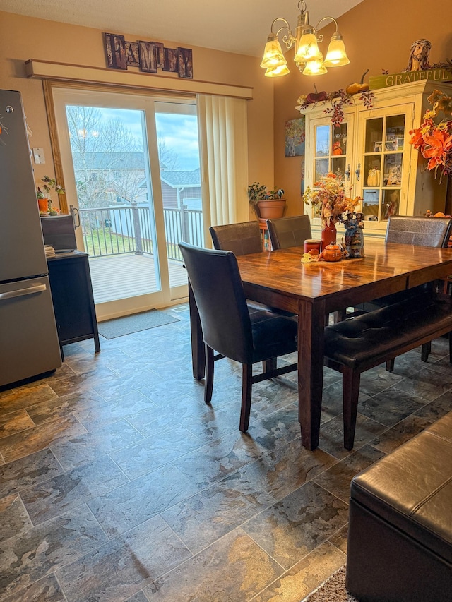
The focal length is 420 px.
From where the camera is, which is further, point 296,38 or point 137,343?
point 137,343

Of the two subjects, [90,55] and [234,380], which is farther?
[90,55]

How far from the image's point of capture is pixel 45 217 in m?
3.08

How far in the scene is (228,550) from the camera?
4.75ft

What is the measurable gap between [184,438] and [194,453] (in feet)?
0.46

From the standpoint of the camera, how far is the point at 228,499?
1683 millimetres

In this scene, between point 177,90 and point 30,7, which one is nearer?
point 30,7

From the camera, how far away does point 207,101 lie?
415cm

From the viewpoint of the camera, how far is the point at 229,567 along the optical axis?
1385mm

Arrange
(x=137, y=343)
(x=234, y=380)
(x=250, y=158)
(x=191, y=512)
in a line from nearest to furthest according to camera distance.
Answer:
(x=191, y=512) < (x=234, y=380) < (x=137, y=343) < (x=250, y=158)

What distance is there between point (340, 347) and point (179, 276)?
293cm

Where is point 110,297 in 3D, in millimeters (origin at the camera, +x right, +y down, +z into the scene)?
(-1126, -34, 4051)

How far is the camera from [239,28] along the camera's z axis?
387 cm

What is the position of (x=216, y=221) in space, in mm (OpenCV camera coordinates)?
(-103, -864, 4500)

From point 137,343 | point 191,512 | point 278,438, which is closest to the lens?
point 191,512

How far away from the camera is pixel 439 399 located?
2.38 meters

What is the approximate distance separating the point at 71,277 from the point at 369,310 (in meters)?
2.17

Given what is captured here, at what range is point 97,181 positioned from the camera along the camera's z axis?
3781 mm

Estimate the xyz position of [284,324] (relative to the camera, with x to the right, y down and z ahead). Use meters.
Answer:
(0.31, 0.13, 2.20)

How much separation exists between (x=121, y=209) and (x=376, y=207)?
92.6 inches

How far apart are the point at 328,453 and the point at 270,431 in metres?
0.32

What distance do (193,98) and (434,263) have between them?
9.70 feet

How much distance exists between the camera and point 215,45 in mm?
4039
